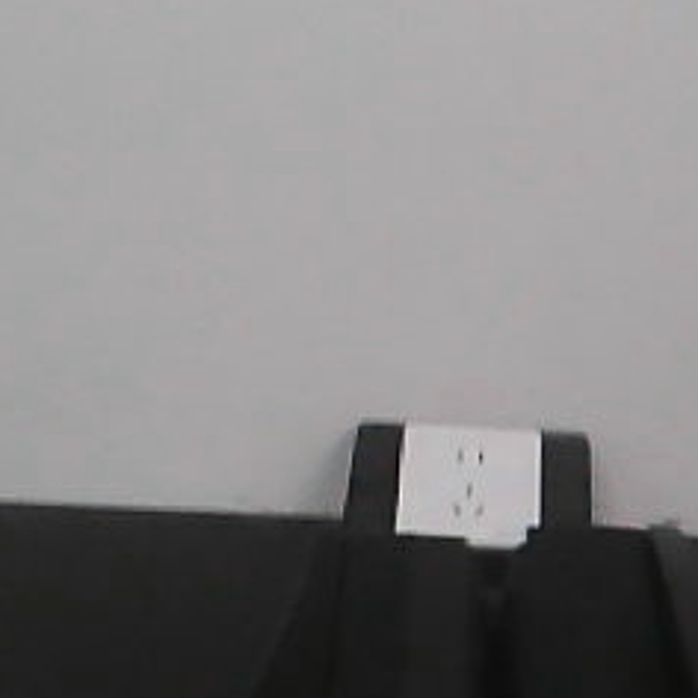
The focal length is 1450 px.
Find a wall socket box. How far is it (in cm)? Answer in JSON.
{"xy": [471, 477], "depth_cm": 88.3}
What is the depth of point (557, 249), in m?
0.899
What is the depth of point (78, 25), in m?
0.872
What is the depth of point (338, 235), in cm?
90.0
